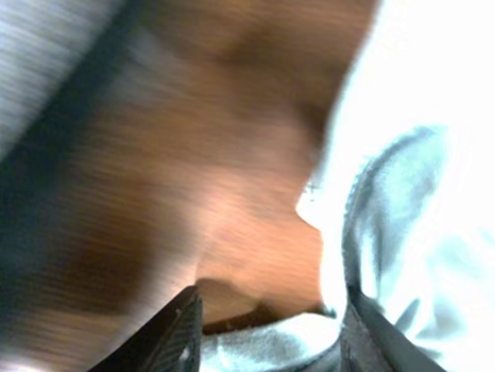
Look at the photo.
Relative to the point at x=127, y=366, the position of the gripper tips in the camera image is higher.
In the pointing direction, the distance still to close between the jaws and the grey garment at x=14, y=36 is 2.2 centimetres.
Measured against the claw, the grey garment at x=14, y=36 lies left.
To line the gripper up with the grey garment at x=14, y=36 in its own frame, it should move 6.4 centimetres left and 6.7 centimetres up.
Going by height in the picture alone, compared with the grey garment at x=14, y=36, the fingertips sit lower.
